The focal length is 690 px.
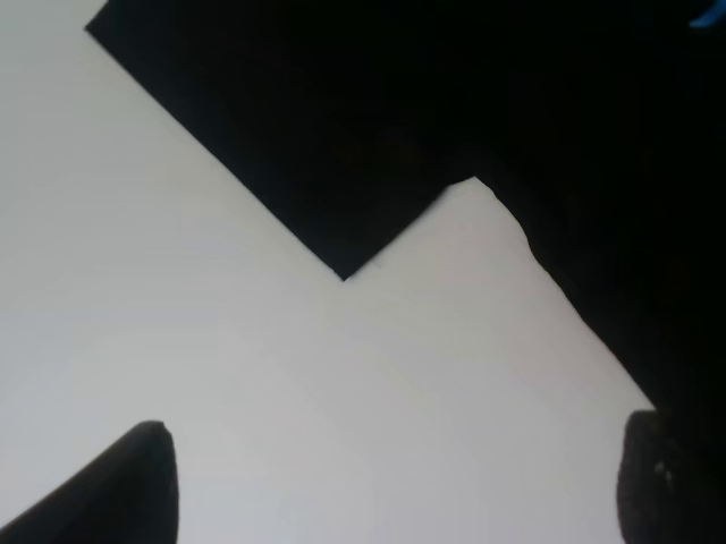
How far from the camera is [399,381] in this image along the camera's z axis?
11.16 inches

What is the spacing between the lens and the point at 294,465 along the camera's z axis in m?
0.290

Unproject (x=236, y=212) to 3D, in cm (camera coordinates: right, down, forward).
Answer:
(-5.5, -2.5, 30.6)

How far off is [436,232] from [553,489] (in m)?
0.110

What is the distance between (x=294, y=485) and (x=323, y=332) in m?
0.065

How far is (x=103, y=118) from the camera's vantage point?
12.79 inches

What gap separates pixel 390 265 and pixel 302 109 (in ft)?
0.262

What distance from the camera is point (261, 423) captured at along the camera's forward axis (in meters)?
0.295

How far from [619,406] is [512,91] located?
0.132 m

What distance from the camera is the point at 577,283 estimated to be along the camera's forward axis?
0.895 feet

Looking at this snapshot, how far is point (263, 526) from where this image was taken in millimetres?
291

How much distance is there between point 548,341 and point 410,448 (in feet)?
0.230

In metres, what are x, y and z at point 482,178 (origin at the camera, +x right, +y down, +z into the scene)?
(0.050, -0.037, 0.284)

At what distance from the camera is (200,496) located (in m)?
0.298

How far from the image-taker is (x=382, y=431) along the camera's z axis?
28.3 centimetres

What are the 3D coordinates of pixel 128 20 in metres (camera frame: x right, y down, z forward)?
(-0.109, -0.115, 0.325)

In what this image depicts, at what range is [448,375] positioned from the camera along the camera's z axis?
0.916 feet

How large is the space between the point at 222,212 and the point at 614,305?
0.169 meters
